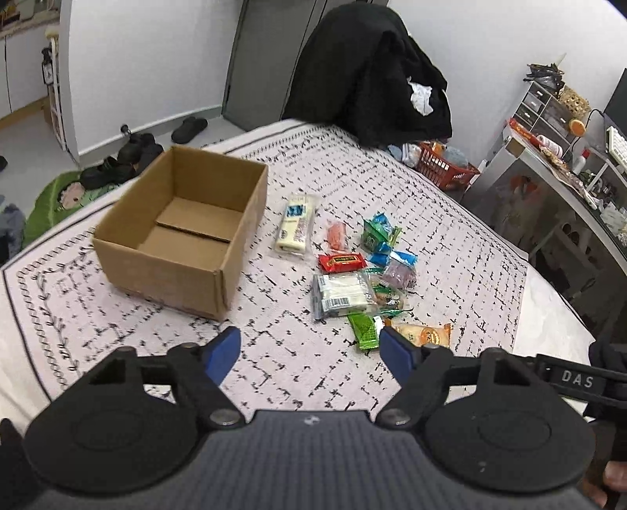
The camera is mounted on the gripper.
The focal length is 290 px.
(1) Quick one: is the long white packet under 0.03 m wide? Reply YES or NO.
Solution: NO
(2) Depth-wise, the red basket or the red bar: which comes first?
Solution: The red bar
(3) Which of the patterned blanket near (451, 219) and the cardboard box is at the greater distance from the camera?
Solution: The patterned blanket
